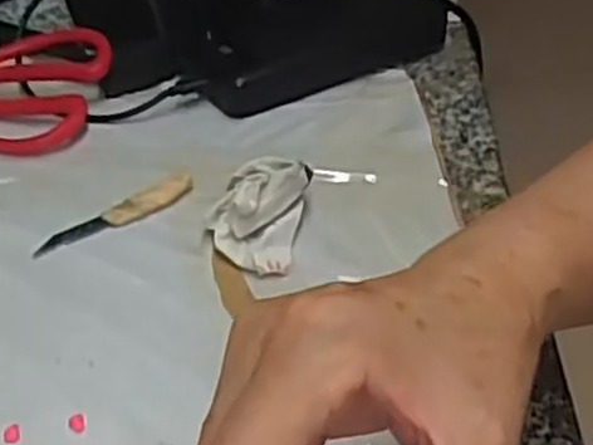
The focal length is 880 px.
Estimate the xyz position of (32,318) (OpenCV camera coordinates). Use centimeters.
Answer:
(-11.9, 4.3, 39.3)

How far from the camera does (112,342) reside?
38.0 cm

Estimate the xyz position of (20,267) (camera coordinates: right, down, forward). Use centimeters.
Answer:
(-13.1, 2.2, 41.8)

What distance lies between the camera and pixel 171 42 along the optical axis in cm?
53.2

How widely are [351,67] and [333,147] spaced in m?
0.074

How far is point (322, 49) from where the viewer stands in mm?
529

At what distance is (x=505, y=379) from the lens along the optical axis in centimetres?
22.6

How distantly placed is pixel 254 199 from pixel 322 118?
0.114 metres

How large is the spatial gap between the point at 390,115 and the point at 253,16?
97mm

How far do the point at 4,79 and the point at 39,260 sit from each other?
6.47 inches

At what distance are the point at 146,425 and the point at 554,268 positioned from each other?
6.85 inches

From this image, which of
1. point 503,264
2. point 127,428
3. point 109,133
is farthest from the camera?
point 109,133

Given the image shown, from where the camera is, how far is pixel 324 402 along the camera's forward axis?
19.8 centimetres

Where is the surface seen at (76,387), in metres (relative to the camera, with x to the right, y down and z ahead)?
(-0.092, 0.069, 0.361)

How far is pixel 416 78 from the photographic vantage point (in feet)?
1.800

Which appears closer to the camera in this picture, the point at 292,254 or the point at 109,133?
the point at 292,254

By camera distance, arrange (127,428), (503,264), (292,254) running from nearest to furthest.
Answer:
(503,264) < (127,428) < (292,254)

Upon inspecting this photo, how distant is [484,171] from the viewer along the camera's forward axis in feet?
1.590

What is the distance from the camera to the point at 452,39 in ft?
1.924

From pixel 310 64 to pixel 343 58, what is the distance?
0.087ft

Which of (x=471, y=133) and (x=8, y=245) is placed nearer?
(x=8, y=245)

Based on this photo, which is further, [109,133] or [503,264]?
[109,133]

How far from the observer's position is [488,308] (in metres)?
0.238
